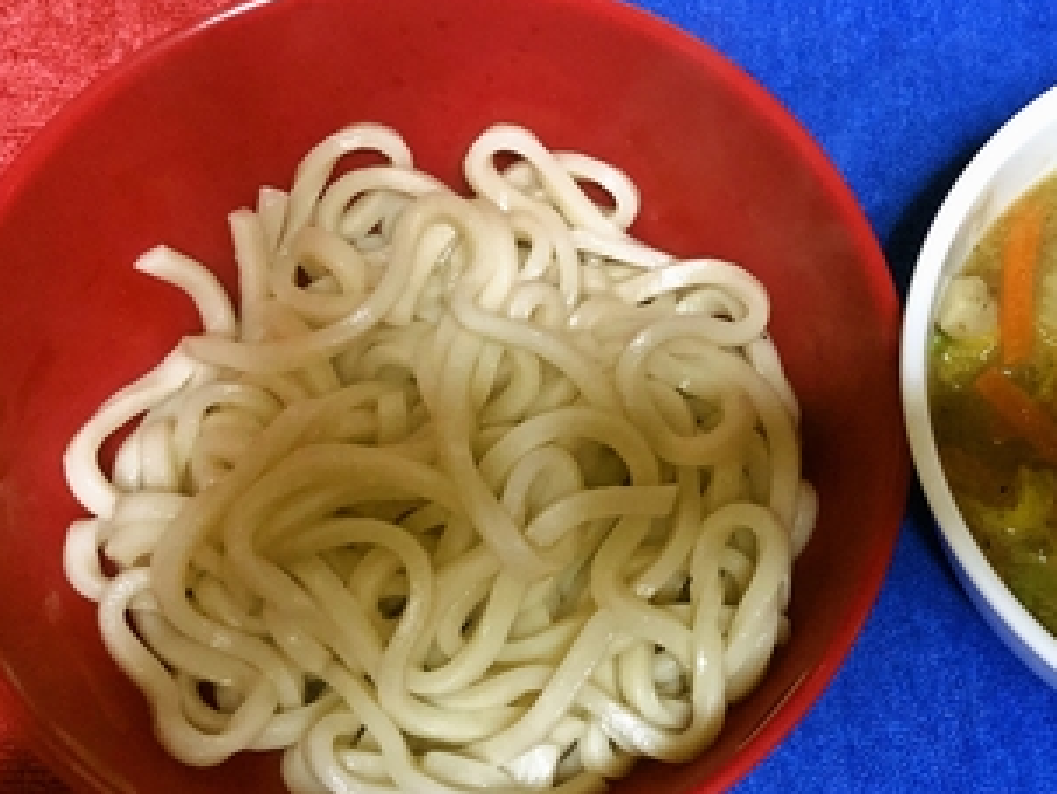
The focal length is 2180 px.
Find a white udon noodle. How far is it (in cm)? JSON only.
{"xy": [449, 491], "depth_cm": 44.6}
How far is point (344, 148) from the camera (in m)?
0.461
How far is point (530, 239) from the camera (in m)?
0.468
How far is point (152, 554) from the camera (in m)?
0.442
